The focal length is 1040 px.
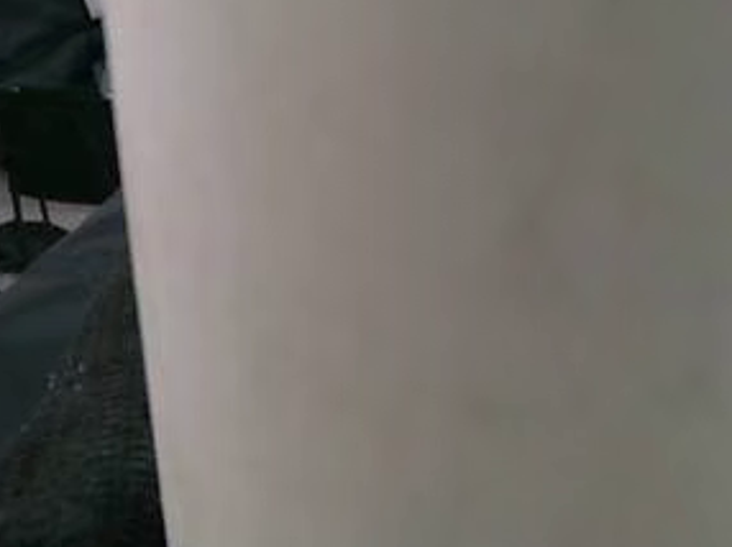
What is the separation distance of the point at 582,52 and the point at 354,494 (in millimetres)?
28

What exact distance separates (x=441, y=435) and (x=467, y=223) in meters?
0.012

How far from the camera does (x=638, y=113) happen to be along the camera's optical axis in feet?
0.163

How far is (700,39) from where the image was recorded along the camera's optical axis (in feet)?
0.159

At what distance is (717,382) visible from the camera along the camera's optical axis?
5.6 centimetres

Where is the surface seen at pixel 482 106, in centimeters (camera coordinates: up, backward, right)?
(0.8, -5.0, 0.6)

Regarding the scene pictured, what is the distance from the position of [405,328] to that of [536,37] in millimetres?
17

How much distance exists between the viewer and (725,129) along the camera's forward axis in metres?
0.050

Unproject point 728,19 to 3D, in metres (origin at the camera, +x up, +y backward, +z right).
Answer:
(0.012, -0.048, 0.017)

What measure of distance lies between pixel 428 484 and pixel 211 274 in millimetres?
17

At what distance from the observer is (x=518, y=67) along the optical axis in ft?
0.161

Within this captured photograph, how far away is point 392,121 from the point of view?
0.051 metres

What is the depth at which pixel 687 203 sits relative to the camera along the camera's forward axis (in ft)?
0.170

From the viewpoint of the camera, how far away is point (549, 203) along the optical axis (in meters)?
0.052

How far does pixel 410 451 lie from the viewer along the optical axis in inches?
2.28

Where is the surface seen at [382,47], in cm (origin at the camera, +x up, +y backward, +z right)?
(1.1, -5.0, 0.1)
